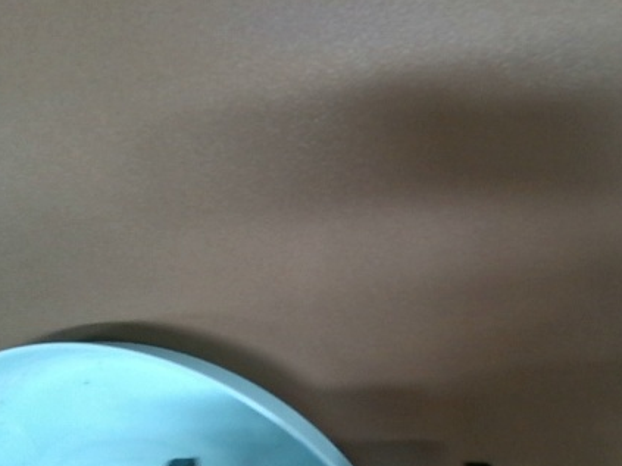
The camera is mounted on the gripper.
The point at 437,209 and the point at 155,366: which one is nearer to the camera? point at 437,209
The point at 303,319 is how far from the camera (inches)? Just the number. 6.3
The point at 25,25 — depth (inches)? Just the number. 6.5
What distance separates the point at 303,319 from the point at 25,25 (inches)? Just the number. 4.3
